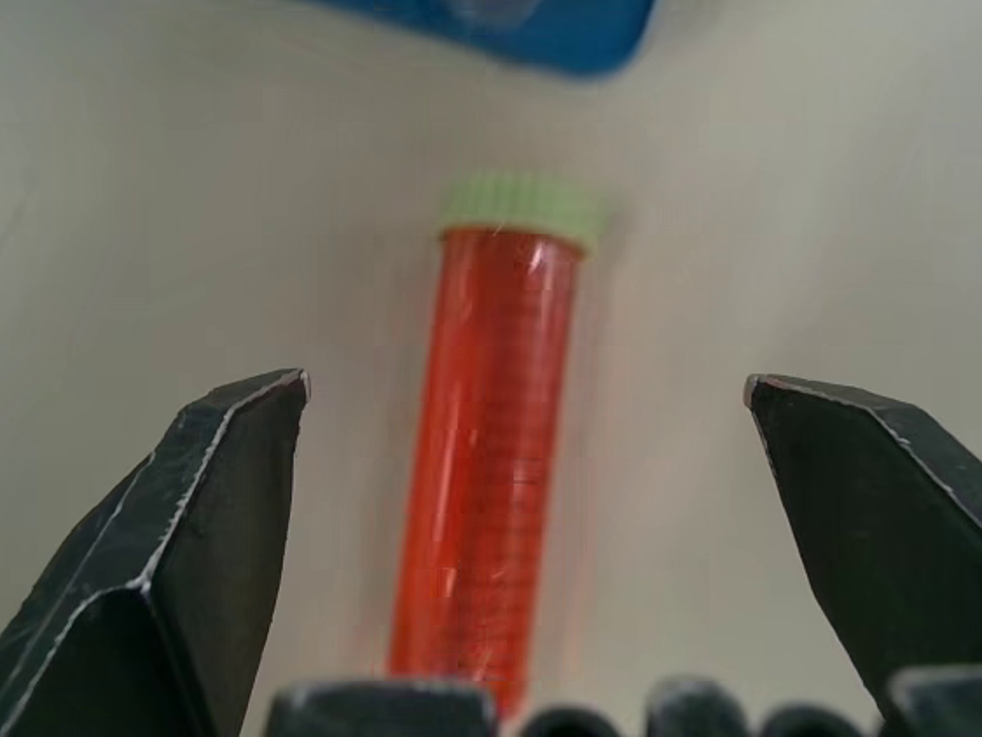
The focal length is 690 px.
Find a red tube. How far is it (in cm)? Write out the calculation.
Pixel: (507, 287)
Endpoints: (416, 460), (549, 478)
Size in pixels = √((549 - 416)² + (478 - 460)²) = 134 px
True size ≈ 2.8 cm
Distance from the camera = focal length × true size / size in pixels = 690 × 2.8 / 134 = 14.4 cm
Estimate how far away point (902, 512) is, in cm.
6.9
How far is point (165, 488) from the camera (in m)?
0.06
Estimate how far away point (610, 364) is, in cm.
16.2
